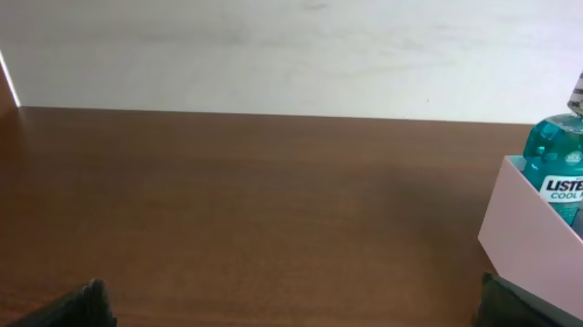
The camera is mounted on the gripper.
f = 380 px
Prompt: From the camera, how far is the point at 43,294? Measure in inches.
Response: 12 in.

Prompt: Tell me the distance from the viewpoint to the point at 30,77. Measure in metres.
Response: 0.64 m.

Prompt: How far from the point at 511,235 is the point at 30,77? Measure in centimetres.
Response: 73 cm.

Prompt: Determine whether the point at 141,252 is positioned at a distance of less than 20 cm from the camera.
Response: No.

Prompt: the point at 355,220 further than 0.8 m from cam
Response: No.

